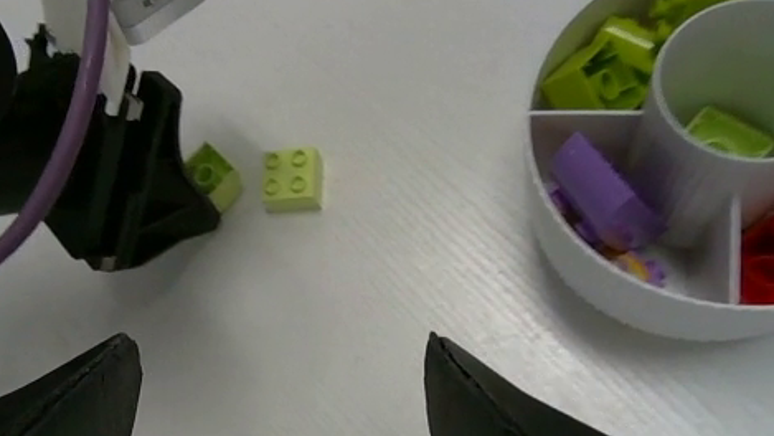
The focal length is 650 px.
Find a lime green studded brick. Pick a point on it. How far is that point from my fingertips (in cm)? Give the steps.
Where the fingertips would meet: at (281, 351), depth ≈ 14.9 cm
Lime green studded brick: at (292, 187), depth ≈ 36.6 cm
Ahead = object depth - fingertip depth = 36.6 - 14.9 = 21.7 cm
Right of the fingertips ≈ -0.3 cm
Down from the fingertips ≈ -6.8 cm
Total distance = √(ahead² + right² + down²) = √(21.7² + (-0.3)² + (-6.8)²) = 22.7 cm
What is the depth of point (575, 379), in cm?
31.5
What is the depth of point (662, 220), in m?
0.26
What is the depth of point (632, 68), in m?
0.28
